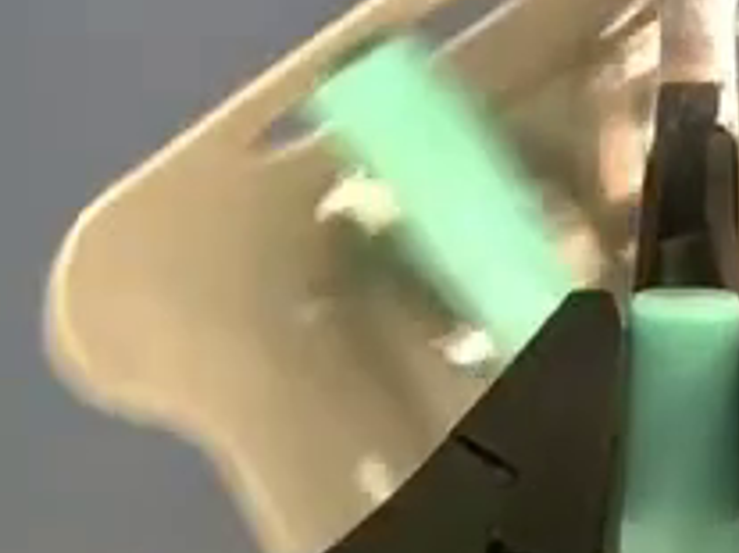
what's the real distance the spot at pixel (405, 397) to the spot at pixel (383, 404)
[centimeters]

0.6

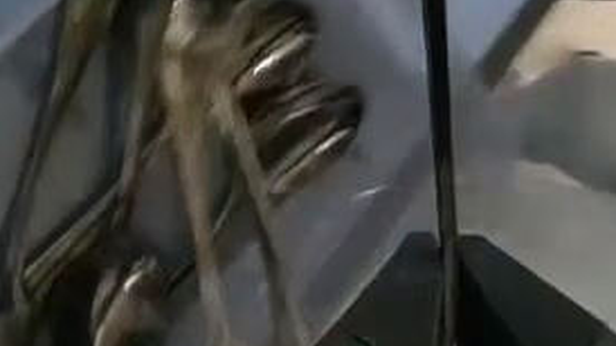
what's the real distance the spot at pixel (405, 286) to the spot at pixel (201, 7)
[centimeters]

17.7

